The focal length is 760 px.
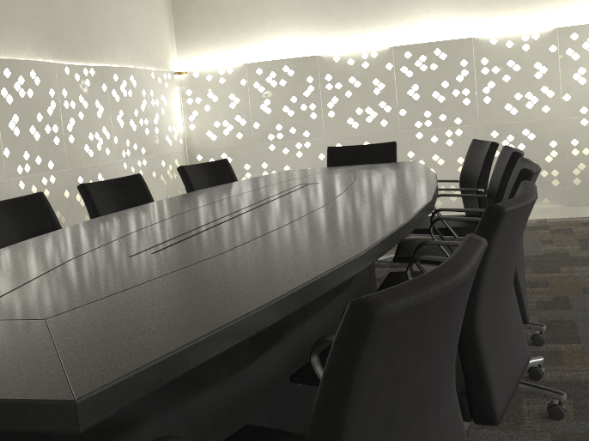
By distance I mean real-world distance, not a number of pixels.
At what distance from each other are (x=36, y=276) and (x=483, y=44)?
4575mm

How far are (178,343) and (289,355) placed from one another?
3.08 ft

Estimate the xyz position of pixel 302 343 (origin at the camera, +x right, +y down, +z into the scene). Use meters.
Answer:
(0.02, 0.33, 2.08)

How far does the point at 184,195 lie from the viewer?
132 inches

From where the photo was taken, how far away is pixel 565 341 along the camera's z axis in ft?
9.71

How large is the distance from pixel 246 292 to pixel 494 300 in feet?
1.79

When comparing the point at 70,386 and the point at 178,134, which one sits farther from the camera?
the point at 178,134

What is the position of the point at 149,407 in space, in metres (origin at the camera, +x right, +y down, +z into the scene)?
(-0.28, 0.36, 1.48)

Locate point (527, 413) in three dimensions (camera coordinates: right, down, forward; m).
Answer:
(0.71, 0.58, 2.33)

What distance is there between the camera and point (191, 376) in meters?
1.59

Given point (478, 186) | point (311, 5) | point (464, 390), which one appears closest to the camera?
point (464, 390)

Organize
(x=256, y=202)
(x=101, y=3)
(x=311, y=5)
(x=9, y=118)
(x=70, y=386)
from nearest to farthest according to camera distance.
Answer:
(x=70, y=386)
(x=256, y=202)
(x=9, y=118)
(x=101, y=3)
(x=311, y=5)

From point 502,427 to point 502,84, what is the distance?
12.5 ft

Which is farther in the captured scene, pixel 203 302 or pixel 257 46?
pixel 257 46

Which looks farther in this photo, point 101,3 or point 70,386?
point 101,3

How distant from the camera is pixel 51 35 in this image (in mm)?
4654

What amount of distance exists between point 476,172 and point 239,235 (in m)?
1.97

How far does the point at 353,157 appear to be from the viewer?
4.47 metres

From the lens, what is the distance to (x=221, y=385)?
5.52ft

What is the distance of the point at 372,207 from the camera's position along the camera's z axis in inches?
92.9

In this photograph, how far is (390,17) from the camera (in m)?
5.87

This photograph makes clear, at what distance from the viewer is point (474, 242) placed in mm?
1136

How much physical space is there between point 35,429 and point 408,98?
5152mm
